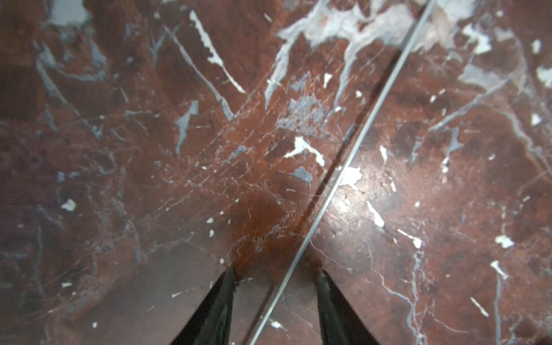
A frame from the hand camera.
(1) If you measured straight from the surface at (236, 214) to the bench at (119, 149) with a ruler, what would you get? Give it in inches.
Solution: 2.2 inches
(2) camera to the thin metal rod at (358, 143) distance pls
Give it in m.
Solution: 0.081 metres
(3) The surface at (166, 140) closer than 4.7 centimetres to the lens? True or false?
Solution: False
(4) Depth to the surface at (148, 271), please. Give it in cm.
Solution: 9.6 centimetres
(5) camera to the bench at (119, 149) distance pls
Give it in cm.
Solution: 8.3 centimetres
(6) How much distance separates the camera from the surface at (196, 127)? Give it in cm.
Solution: 8.0 centimetres
